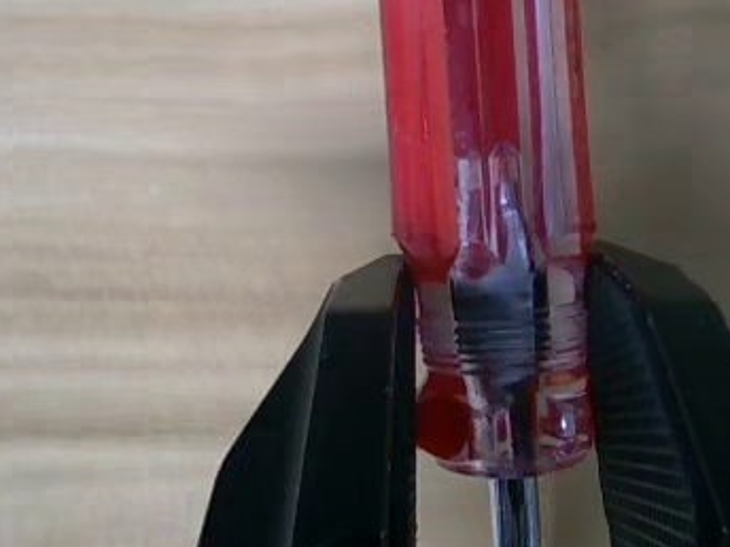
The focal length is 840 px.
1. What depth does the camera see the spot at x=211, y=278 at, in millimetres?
127 millimetres.
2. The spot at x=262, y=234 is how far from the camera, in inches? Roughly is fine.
5 inches.
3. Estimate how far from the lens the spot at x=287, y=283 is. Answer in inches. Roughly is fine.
5 inches.
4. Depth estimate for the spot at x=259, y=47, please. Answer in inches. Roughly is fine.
5 inches.
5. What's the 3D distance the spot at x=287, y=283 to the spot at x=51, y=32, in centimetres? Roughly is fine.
6 centimetres.
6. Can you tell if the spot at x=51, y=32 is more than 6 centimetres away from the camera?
Yes.
